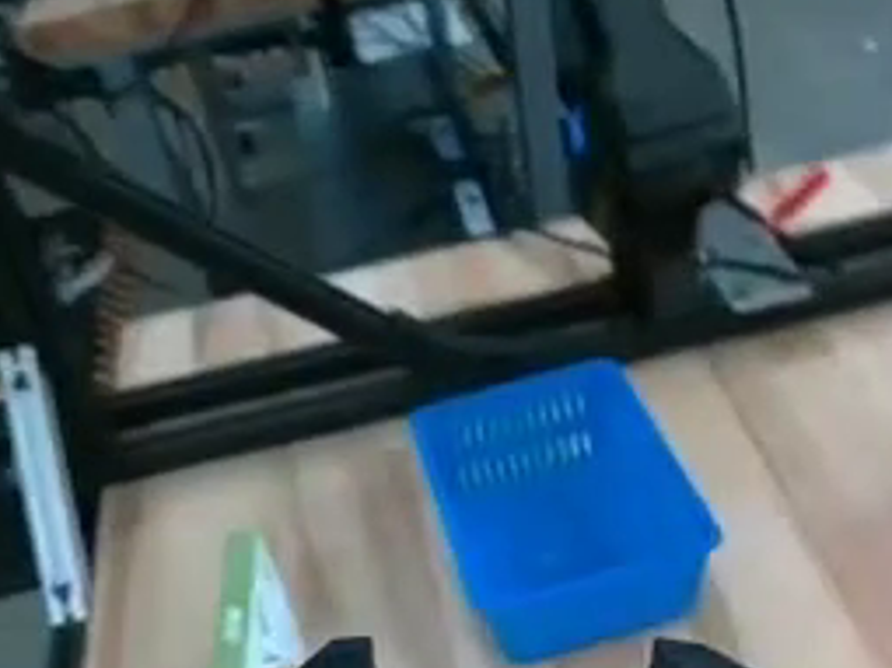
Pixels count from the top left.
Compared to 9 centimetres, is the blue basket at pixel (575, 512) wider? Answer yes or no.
yes
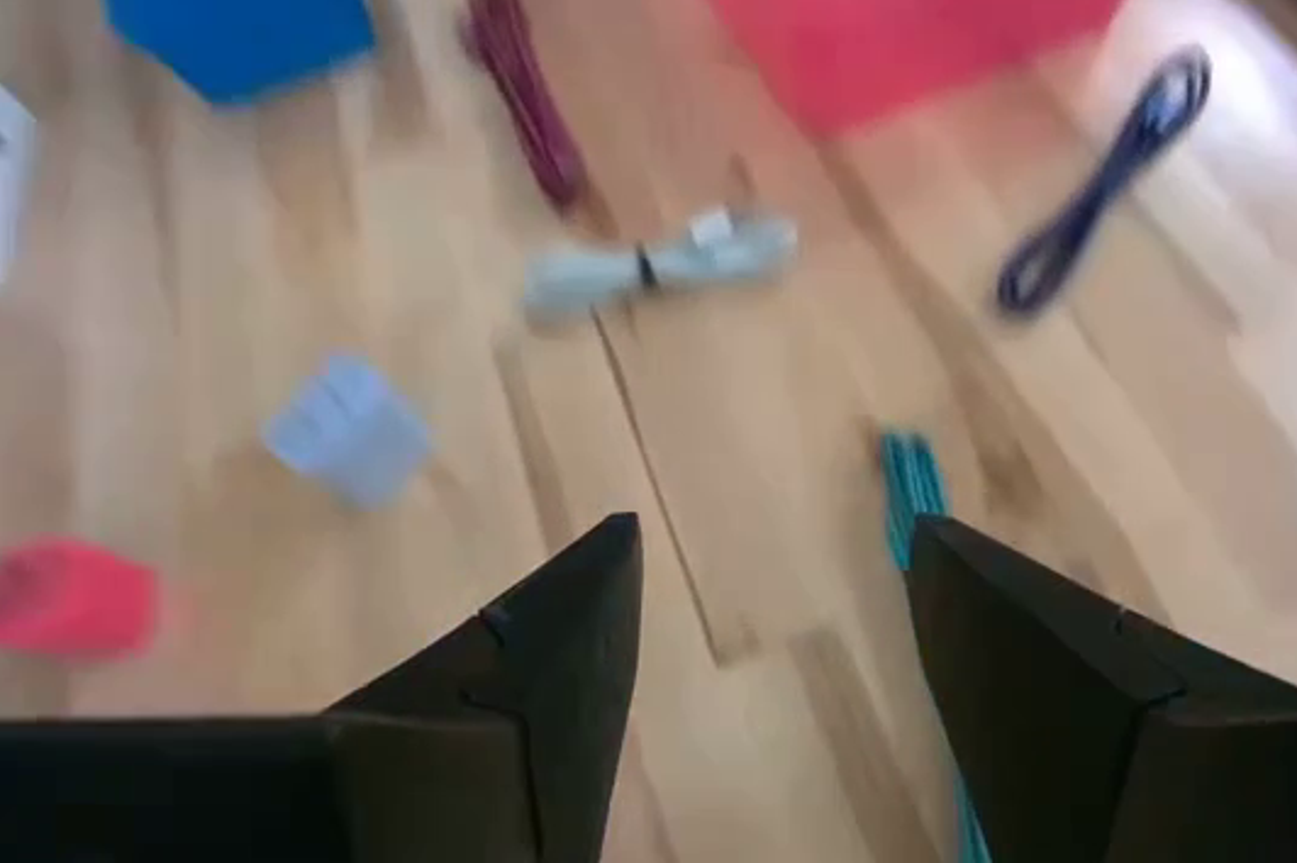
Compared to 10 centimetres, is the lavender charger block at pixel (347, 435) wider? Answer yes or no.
no
